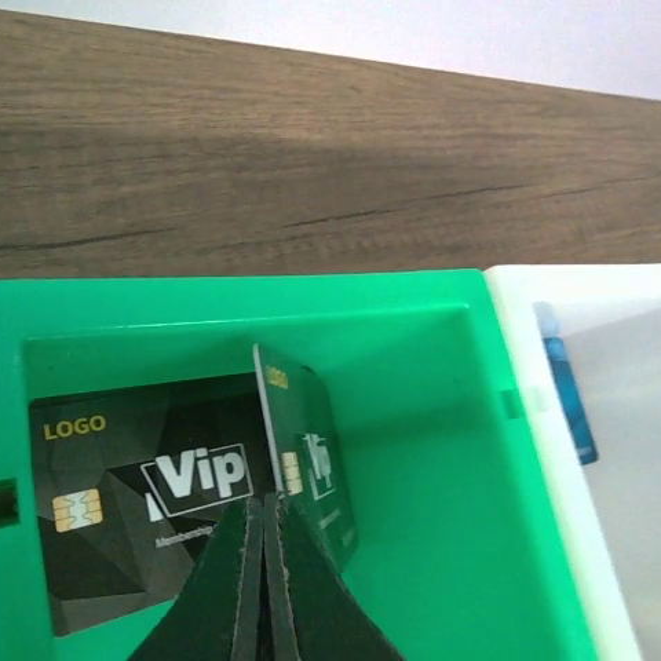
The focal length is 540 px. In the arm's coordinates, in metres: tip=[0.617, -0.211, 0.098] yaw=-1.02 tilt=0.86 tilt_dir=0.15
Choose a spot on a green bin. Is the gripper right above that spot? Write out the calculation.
Green bin: pixel (457, 570)
Going straight down, the gripper lands at: (178, 530)
Offset right in the image ≈ 0.068 m
Offset up in the image ≈ -0.011 m
Image right, in the arm's axes = (cos(yaw), sin(yaw)) = (cos(-1.02), sin(-1.02)) = (0.523, -0.852)
Image up, in the arm's axes = (-sin(yaw), cos(yaw)) = (0.852, 0.523)
Move = offset right · image right + offset up · image up = 0.068 · (0.523, -0.852) + (-0.011) · (0.852, 0.523) = (0.026, -0.064) m
New position = tip + move = (0.617, -0.211) + (0.026, -0.064) = (0.643, -0.275) m
Distance to move = √(0.026² + (-0.064)²) = 0.069 m
Lined up (within 0.02 m)? 0.069 ≥ 0.02, so no
